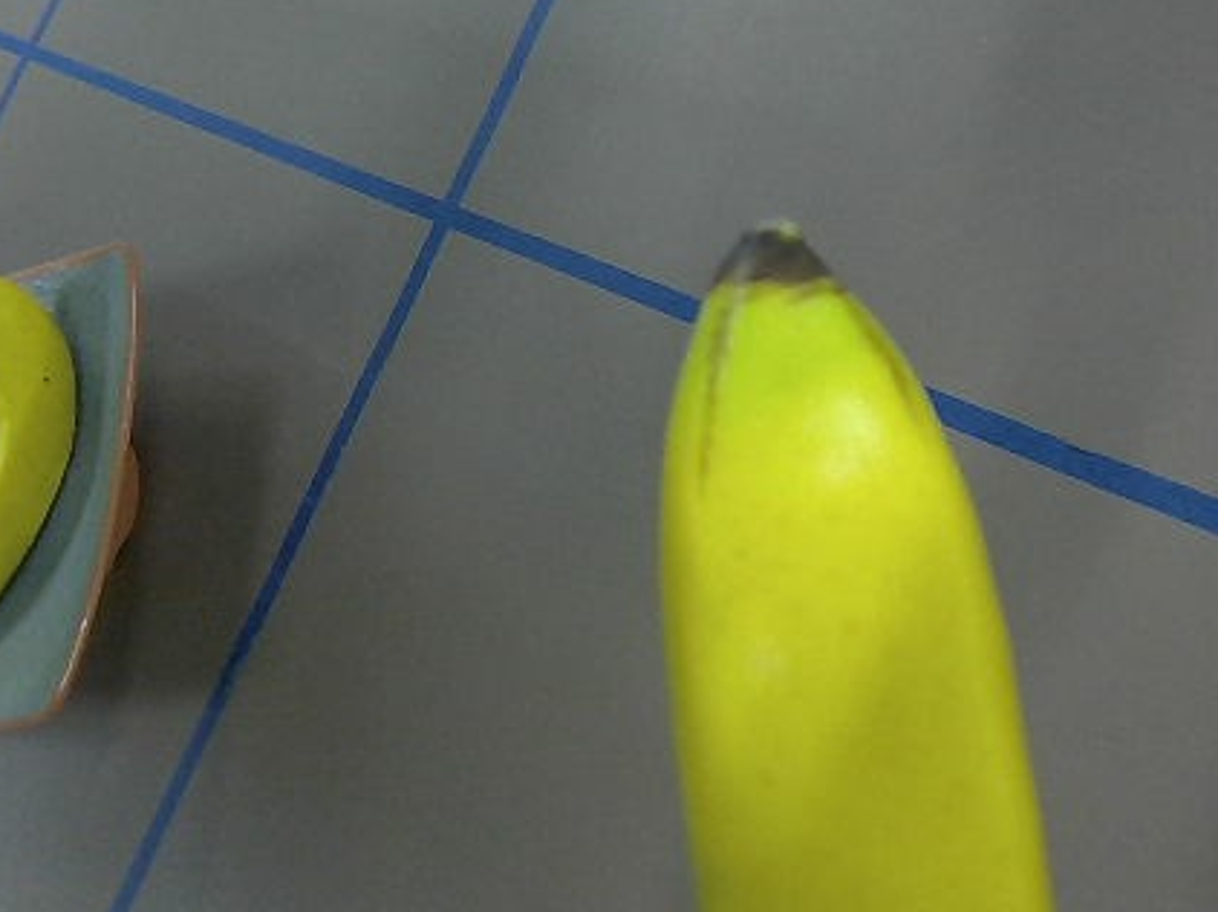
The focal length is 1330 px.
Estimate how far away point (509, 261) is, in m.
0.565
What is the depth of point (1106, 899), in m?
0.375
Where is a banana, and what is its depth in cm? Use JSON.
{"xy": [850, 722], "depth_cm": 12.5}
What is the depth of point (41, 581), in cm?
59.6
